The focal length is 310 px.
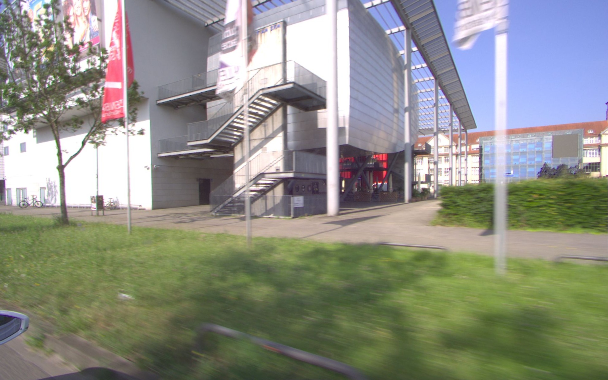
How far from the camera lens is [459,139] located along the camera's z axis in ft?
230

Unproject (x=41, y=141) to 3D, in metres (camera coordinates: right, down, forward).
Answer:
(-29.91, -5.93, 35.30)

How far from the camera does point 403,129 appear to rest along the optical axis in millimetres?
30941

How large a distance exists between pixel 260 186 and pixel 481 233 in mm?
11194

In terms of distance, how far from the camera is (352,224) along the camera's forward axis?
12400 millimetres

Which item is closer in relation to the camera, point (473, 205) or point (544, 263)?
point (544, 263)

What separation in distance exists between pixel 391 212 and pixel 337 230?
26.2 ft

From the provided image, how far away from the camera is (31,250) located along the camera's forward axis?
276 inches

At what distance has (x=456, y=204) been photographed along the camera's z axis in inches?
429

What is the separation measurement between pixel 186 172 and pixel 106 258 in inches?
859

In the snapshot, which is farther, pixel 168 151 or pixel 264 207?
pixel 168 151

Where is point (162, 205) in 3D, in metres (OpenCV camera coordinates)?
(-11.44, 0.76, 25.03)

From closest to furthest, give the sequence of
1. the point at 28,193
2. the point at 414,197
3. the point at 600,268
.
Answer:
the point at 600,268 → the point at 414,197 → the point at 28,193

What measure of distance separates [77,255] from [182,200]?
70.7ft

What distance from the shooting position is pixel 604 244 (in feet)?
25.3

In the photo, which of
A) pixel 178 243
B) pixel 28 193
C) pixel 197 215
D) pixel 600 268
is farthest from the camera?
pixel 28 193

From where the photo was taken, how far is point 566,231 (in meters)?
9.18

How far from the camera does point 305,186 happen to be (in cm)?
4361

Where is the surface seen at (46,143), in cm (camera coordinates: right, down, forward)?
(-2875, -564, 3466)

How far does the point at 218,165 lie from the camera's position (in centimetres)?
3009

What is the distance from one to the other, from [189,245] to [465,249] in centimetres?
660

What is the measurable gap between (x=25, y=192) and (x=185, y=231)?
4143cm

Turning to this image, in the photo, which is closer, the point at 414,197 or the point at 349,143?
the point at 349,143
